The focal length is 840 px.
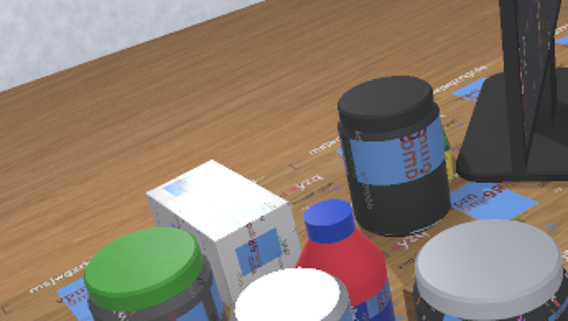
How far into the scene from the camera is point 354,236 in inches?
20.18

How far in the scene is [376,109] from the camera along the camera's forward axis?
0.662 metres

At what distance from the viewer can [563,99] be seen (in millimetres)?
838

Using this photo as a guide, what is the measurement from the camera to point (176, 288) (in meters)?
0.516

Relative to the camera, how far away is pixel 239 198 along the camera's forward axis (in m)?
0.676
